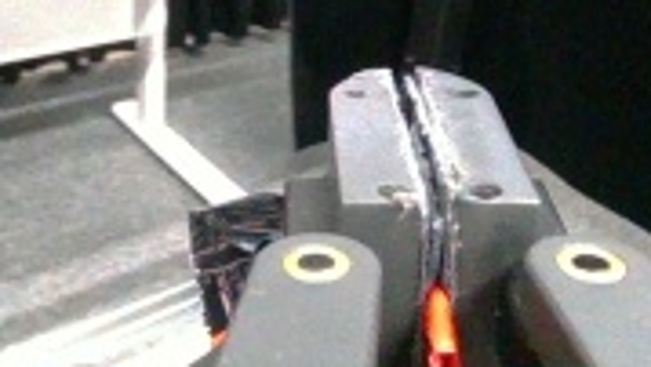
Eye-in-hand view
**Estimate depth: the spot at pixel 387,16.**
1.44 meters

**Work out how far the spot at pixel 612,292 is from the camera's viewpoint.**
0.07 meters

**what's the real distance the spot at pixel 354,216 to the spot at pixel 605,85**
1.32 meters

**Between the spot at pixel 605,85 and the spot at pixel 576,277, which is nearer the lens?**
The spot at pixel 576,277

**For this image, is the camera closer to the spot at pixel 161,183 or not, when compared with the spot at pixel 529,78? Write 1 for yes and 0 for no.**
0

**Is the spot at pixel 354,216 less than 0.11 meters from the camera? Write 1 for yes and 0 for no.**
1

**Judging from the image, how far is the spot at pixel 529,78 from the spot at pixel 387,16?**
0.28 meters

